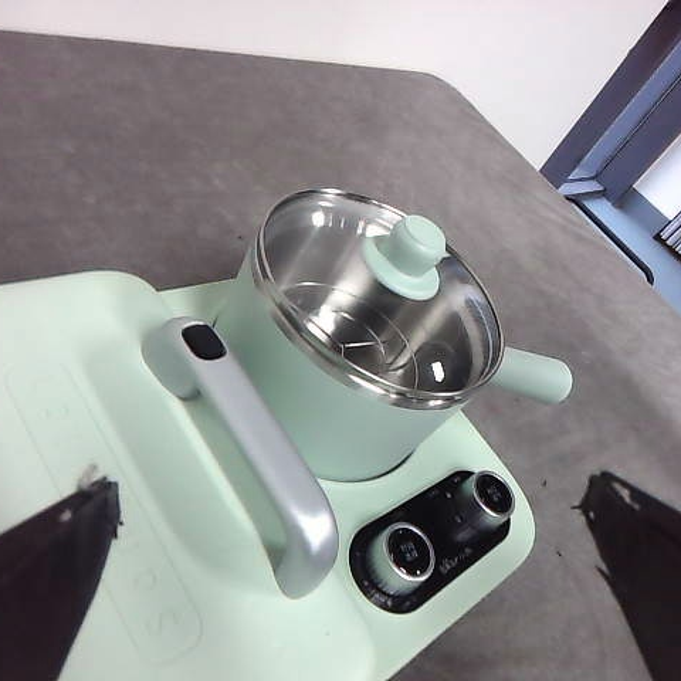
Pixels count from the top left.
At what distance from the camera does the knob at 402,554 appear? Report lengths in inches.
~13.4 inches

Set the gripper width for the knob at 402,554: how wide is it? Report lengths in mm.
~36 millimetres

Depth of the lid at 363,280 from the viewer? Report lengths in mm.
~366 millimetres

